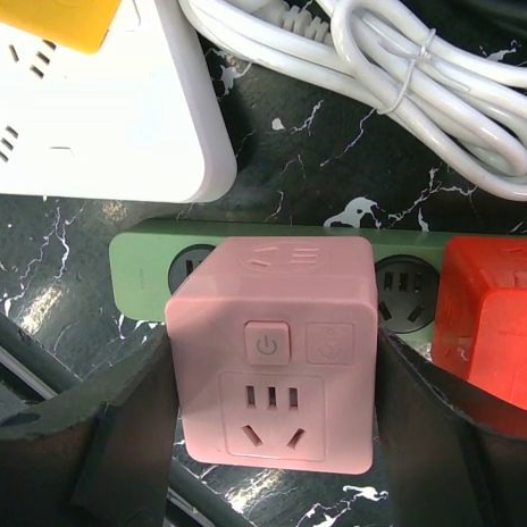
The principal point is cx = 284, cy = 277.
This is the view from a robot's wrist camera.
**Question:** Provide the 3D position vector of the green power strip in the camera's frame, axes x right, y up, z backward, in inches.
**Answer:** (-2.6, 0.5, -8.2)

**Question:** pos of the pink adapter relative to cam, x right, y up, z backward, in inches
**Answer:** (-0.1, -0.5, -4.6)

